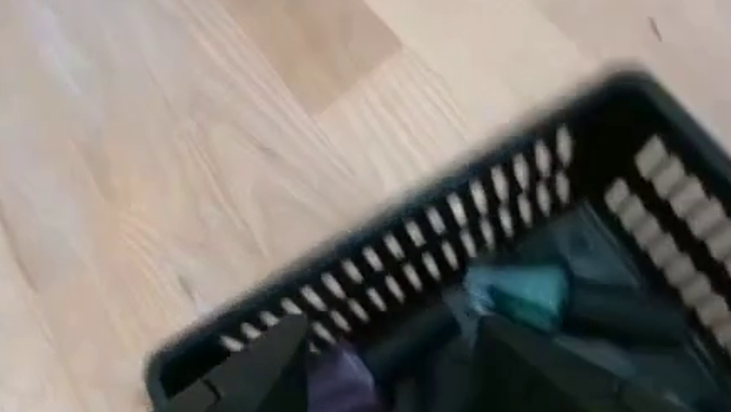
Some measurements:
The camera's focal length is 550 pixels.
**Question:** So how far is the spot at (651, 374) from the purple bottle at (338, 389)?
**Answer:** The 3D distance between the spot at (651, 374) and the purple bottle at (338, 389) comes to 0.094 meters.

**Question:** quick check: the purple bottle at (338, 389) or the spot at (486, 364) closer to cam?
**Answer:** The purple bottle at (338, 389) and the spot at (486, 364) differ in depth, and the closer of them is the spot at (486, 364).

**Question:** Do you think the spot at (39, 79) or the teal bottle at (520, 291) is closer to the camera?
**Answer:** When the spot at (39, 79) and the teal bottle at (520, 291) are compared by distance to the camera, the closer is the teal bottle at (520, 291).

